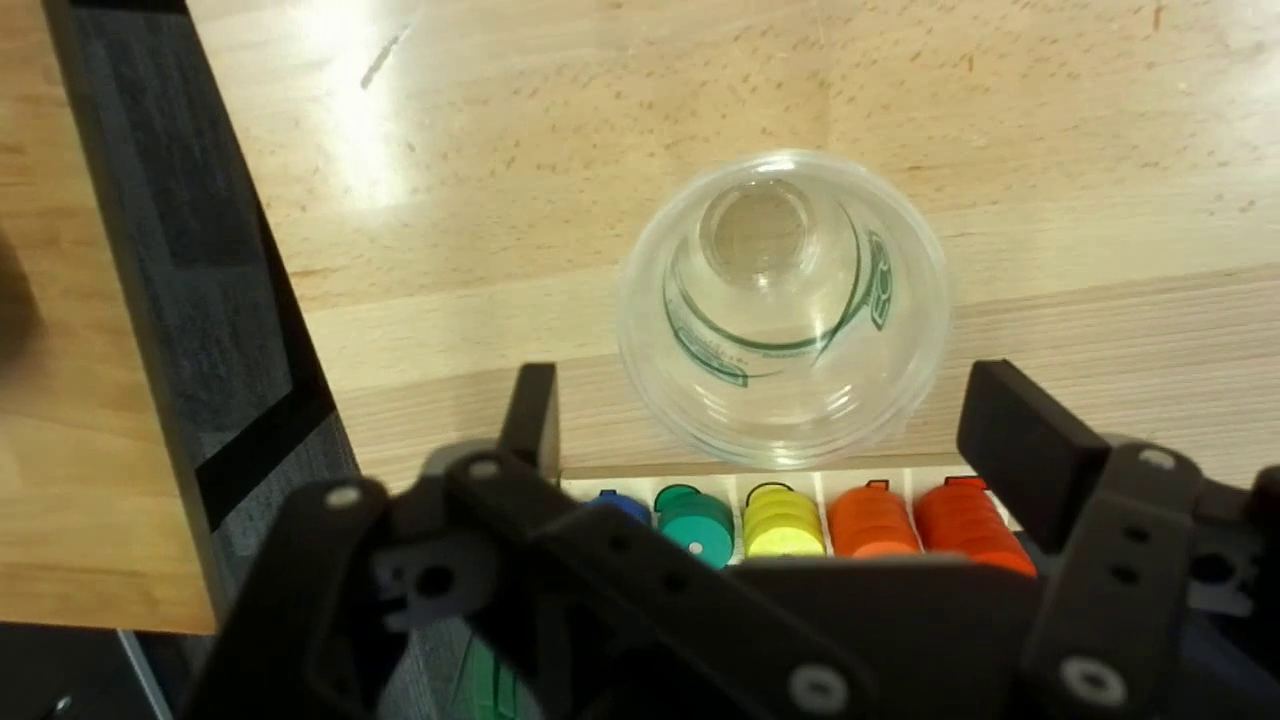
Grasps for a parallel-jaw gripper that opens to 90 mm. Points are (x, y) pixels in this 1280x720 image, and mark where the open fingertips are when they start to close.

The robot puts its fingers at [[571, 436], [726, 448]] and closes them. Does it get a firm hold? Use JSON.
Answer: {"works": false, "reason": "slips"}

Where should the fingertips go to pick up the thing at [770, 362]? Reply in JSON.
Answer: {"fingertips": [[601, 339], [702, 314]]}

